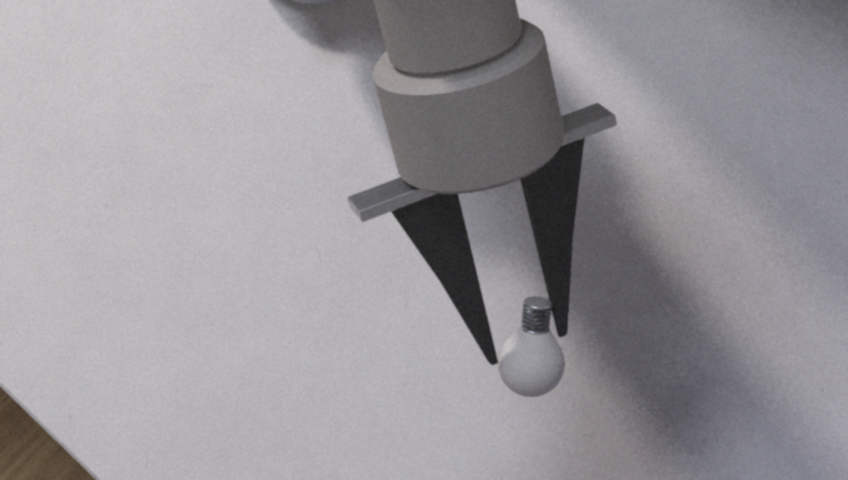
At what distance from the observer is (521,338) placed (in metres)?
0.78

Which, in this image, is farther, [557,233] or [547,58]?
[557,233]

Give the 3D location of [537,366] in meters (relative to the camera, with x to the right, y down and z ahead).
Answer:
(0.053, 0.059, 0.774)

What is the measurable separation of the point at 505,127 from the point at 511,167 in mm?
19

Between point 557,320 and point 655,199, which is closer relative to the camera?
point 557,320

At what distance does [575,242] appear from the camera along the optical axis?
1.02 metres

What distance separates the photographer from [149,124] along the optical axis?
1.03m

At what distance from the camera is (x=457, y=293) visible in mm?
755

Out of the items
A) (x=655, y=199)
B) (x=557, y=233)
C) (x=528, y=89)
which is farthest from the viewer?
(x=655, y=199)

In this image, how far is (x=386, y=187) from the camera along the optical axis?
0.73 metres

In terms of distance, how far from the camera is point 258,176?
1028 millimetres

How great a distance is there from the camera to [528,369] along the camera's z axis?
2.539 ft

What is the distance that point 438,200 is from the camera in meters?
0.73

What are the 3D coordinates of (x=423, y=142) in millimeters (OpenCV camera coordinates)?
(0, -41, 699)

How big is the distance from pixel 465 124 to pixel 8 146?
0.44 meters

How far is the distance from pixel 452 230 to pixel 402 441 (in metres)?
0.29

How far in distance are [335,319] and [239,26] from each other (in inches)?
7.81

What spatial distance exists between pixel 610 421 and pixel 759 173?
183 millimetres

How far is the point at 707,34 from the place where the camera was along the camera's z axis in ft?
3.45

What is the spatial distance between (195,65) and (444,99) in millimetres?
394

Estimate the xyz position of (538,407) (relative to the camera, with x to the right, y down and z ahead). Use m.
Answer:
(0.069, 0.101, 1.000)

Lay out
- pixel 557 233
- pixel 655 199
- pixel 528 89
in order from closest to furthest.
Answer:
1. pixel 528 89
2. pixel 557 233
3. pixel 655 199
